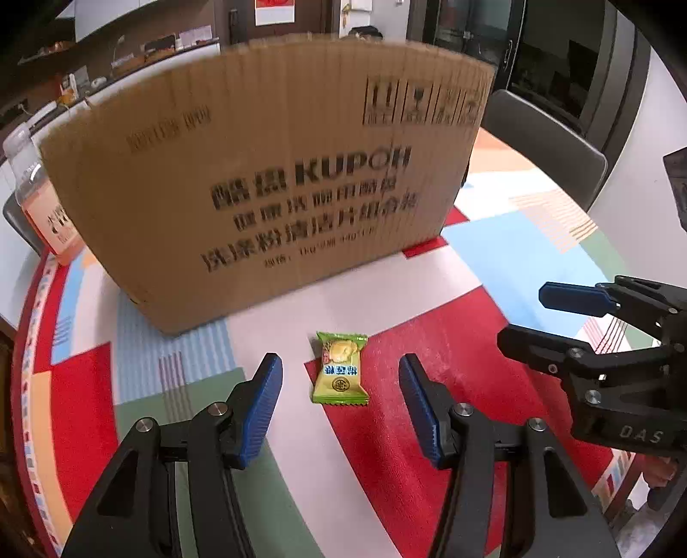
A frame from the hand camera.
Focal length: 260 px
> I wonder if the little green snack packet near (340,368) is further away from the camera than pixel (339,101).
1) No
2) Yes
2
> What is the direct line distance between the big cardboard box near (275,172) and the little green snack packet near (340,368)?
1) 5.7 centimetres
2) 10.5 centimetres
2
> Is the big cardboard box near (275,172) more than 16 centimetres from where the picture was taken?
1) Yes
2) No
2
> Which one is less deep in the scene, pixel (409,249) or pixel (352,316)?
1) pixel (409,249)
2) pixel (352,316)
2
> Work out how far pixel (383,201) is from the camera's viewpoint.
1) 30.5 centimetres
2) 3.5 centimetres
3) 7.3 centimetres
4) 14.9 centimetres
4
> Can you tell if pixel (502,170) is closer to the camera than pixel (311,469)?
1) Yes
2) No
2
